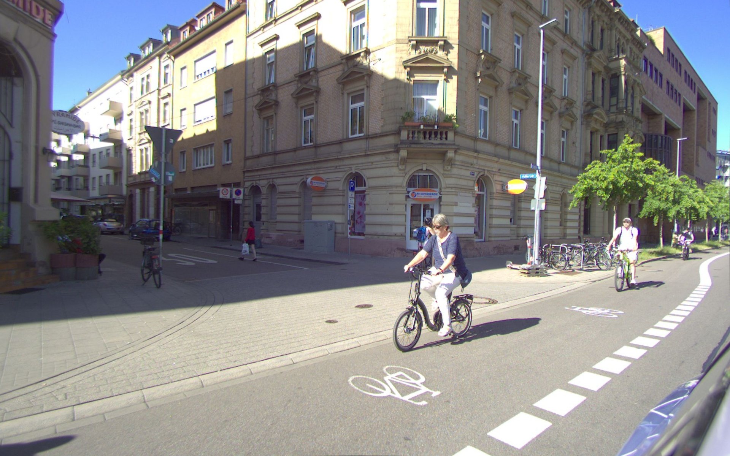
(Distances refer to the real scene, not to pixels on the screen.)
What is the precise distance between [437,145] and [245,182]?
13477mm

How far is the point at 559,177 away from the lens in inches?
886

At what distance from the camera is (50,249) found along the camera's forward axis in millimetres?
8874

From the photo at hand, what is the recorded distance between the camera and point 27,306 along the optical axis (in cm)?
620

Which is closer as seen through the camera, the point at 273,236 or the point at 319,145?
the point at 319,145

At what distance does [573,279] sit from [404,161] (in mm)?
7811

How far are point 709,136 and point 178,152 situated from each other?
69.5m

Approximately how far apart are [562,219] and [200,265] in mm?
20510

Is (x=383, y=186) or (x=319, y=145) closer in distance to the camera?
(x=383, y=186)

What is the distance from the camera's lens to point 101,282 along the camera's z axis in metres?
8.83

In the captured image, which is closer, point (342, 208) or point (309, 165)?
point (342, 208)

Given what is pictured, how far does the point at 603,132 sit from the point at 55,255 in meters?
30.6

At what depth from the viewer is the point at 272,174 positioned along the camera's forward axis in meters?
21.9

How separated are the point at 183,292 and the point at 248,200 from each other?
16.2m

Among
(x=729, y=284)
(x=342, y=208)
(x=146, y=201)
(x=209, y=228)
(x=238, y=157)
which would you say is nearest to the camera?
(x=729, y=284)

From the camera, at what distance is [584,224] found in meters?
24.8

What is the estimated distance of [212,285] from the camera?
9.24 m

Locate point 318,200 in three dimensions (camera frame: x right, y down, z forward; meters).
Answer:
(-2.13, -1.13, 19.39)

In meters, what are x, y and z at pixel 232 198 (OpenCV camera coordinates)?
(-8.43, -1.59, 24.88)

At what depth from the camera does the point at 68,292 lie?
7.41 m

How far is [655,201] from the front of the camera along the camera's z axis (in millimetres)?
25673

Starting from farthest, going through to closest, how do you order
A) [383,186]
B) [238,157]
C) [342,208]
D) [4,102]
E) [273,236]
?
[238,157] → [273,236] → [342,208] → [383,186] → [4,102]

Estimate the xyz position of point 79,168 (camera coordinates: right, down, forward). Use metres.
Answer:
(-34.53, -6.60, 46.48)
